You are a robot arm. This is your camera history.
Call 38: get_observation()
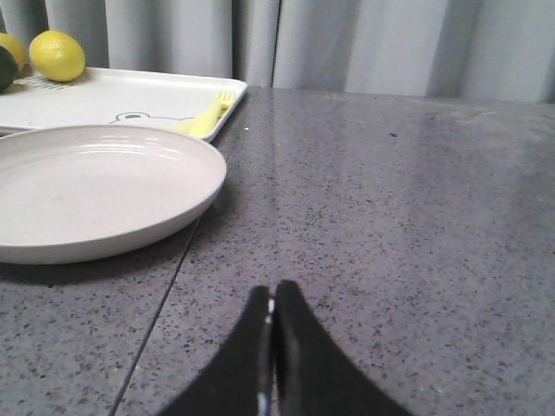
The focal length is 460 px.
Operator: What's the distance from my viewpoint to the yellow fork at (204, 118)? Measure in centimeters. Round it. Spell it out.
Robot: Forty-nine centimetres.
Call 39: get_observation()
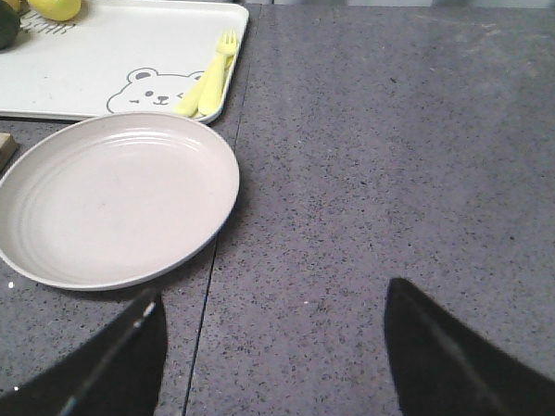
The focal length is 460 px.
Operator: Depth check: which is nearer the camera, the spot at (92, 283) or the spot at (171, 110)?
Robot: The spot at (92, 283).
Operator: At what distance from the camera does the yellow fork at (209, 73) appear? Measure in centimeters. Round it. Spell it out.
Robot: Fifty-two centimetres.
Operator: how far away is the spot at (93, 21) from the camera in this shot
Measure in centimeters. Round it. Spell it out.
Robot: Sixty-two centimetres.
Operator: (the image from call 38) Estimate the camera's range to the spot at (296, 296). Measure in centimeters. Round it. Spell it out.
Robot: Ten centimetres.
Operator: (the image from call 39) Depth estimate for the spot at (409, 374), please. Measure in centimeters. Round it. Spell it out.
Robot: Ten centimetres.
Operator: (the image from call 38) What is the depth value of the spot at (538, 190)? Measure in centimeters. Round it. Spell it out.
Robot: Thirty-nine centimetres.
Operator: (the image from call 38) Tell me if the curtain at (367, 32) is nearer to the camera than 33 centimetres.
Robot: No.
